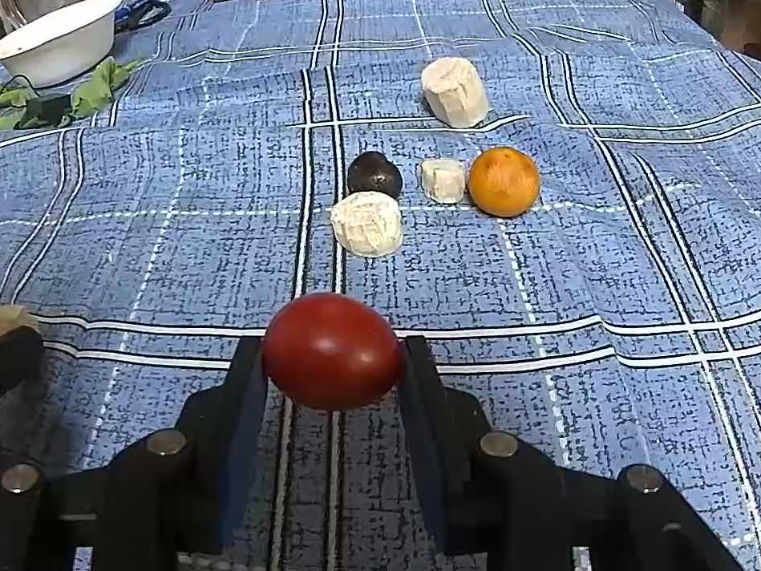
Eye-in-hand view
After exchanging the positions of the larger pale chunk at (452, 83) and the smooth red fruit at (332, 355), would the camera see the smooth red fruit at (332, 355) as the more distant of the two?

yes

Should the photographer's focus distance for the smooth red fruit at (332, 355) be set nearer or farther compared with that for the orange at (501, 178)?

nearer

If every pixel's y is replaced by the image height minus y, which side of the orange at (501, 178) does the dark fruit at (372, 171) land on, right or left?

left

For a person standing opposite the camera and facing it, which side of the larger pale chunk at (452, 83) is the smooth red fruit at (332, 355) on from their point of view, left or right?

right

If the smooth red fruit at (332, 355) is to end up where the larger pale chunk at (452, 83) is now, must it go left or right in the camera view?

right

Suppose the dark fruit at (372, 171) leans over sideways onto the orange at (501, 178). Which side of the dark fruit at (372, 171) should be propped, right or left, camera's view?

right

